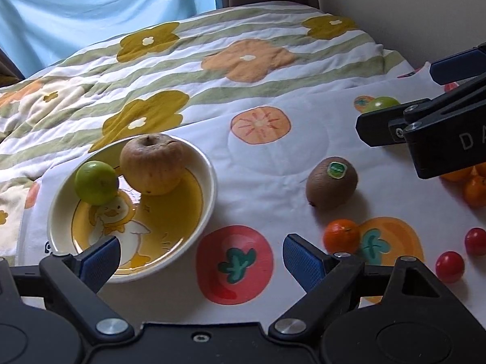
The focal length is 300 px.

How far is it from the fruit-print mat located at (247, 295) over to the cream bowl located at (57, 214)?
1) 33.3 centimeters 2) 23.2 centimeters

2

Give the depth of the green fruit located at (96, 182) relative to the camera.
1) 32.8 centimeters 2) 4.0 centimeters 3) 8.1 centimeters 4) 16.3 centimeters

1

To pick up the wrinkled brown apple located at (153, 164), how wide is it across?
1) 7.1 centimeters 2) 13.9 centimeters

1

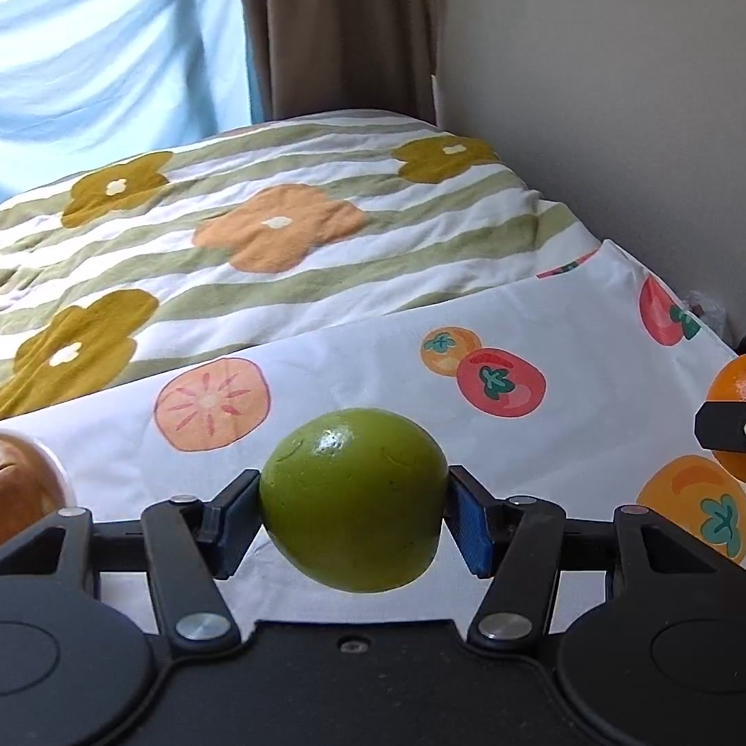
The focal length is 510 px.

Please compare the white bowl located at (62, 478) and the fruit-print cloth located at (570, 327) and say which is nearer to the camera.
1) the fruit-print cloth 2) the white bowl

2

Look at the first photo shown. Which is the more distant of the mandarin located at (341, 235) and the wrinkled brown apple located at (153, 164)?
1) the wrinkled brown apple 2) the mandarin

1

